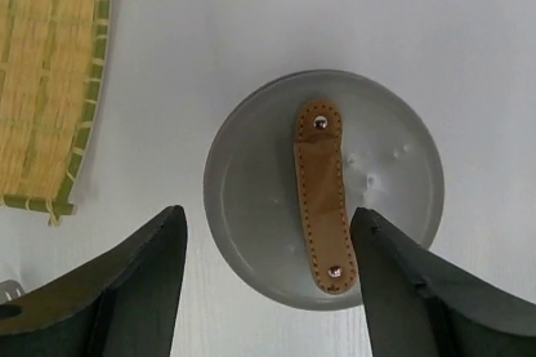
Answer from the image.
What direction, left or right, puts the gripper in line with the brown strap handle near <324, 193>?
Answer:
Right
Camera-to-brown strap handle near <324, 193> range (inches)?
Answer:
8.3 inches
